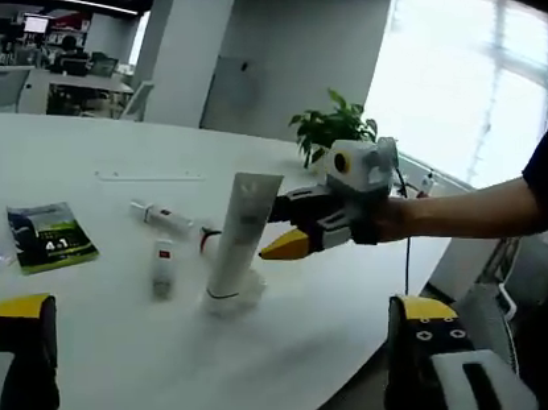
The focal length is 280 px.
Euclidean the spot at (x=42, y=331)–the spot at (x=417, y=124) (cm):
268.2
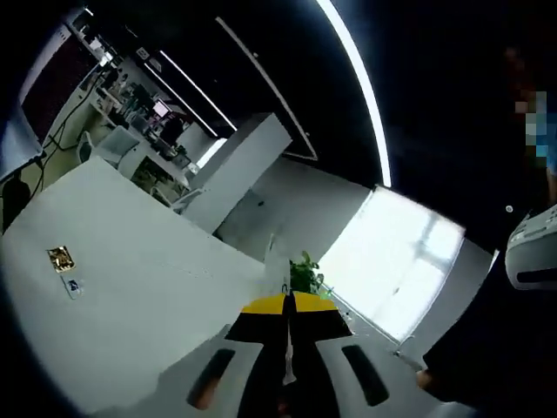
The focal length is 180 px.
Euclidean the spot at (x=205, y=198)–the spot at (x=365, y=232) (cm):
259.2
